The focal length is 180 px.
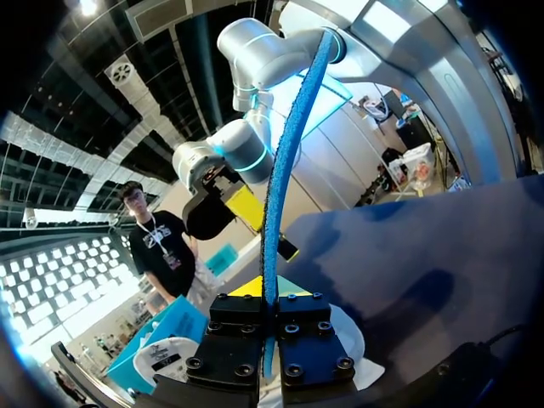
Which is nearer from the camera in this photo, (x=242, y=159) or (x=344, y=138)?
(x=242, y=159)

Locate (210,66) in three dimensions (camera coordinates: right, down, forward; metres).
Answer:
(-1.381, -3.242, 2.999)

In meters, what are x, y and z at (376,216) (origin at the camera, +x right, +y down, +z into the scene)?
(0.248, 0.019, 0.368)

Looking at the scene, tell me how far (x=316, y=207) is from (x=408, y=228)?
2.006 meters

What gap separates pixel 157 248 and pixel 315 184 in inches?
75.18

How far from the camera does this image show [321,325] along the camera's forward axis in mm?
65

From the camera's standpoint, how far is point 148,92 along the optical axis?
2624 mm

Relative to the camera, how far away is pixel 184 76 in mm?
3124

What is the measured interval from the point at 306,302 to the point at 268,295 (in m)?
0.019

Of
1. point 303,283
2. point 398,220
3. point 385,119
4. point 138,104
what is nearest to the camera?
point 398,220

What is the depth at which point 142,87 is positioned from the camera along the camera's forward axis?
7.842 feet

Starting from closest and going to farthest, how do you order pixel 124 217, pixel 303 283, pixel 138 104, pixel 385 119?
pixel 303 283 < pixel 385 119 < pixel 138 104 < pixel 124 217

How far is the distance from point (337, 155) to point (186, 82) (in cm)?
402.8

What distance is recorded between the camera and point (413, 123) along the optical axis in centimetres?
147.5

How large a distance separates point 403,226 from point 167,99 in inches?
196.16

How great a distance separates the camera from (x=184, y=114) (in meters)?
4.181

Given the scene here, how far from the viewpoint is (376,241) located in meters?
0.301

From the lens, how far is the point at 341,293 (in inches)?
10.20

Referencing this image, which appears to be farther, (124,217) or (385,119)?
(124,217)

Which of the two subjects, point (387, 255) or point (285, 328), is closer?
point (285, 328)

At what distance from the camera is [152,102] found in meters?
2.950

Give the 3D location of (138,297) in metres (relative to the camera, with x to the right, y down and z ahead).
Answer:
(-4.407, 2.972, 4.264)

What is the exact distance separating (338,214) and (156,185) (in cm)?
654.4
